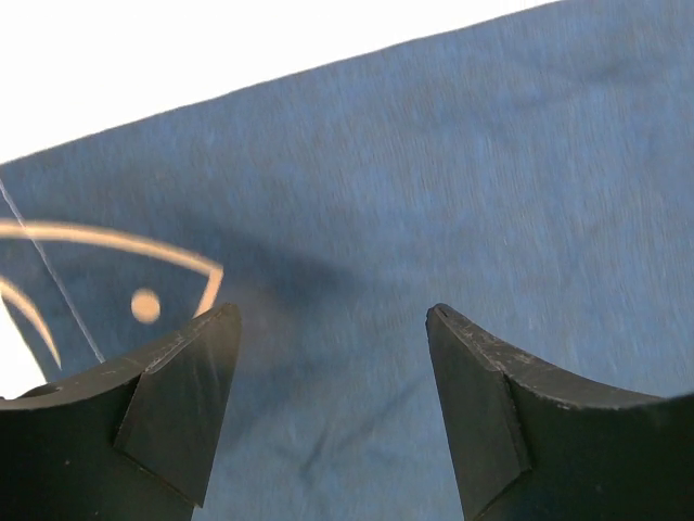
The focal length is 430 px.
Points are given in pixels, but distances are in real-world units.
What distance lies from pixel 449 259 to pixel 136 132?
0.464 ft

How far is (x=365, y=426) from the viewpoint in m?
0.20

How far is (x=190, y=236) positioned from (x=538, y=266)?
0.17 meters

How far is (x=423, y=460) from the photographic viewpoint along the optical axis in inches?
8.14

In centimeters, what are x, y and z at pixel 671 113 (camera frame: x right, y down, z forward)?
(17.9, -8.5, 23.3)

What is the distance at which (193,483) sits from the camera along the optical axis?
4.28 inches

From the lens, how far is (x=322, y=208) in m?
0.18

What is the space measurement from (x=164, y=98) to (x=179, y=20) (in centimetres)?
3.0

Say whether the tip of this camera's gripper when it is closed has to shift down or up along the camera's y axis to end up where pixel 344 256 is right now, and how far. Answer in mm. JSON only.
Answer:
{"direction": "up", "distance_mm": 21}

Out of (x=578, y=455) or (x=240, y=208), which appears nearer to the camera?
(x=578, y=455)

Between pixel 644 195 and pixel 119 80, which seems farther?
pixel 644 195

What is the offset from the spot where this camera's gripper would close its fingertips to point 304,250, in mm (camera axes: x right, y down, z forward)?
(-13, -23, 30)

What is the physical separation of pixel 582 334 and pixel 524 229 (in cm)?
7.1

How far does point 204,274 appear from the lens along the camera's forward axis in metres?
0.17

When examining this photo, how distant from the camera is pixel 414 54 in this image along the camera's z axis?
18.6 cm

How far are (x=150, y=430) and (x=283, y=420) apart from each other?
0.341 feet

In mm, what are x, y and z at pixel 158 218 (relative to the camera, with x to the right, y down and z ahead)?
(-73, -18, 161)

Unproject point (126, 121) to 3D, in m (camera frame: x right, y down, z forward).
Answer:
(-0.083, -0.054, 0.156)

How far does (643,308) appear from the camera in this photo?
24.1 centimetres

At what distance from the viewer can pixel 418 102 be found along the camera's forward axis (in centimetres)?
18.8

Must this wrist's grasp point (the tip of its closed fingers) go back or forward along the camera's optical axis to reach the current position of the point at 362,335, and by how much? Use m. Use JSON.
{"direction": "forward", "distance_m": 0.041}

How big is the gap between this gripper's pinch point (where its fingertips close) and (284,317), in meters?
0.04

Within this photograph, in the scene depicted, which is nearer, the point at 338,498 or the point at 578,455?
the point at 578,455

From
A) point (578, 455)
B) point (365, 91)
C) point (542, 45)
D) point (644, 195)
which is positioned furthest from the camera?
point (644, 195)

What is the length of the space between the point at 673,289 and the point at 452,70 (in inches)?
7.28

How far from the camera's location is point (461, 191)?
198mm

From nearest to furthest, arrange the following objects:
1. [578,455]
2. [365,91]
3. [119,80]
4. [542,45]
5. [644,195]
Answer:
[578,455], [119,80], [365,91], [542,45], [644,195]
